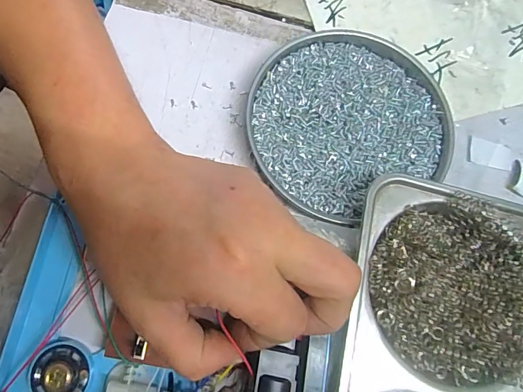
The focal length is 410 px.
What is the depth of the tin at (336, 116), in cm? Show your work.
Edges: (244, 124), (453, 124)
Actual size ~ 14.6 cm
Apparent size = 453 - 244 = 209 px
Depth = focal length * actual size / apparent size = 410 * 14.6 / 209 = 28.6 cm
